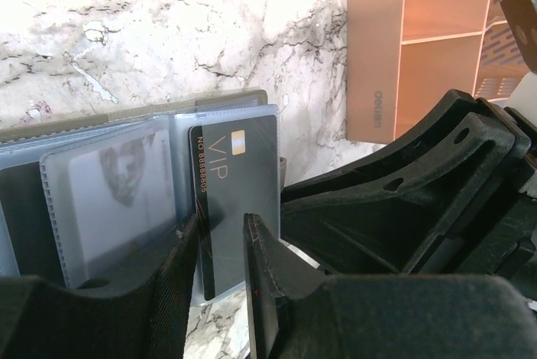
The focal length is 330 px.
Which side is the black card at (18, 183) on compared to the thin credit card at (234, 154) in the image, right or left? left
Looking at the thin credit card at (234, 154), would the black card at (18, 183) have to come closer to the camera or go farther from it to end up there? farther
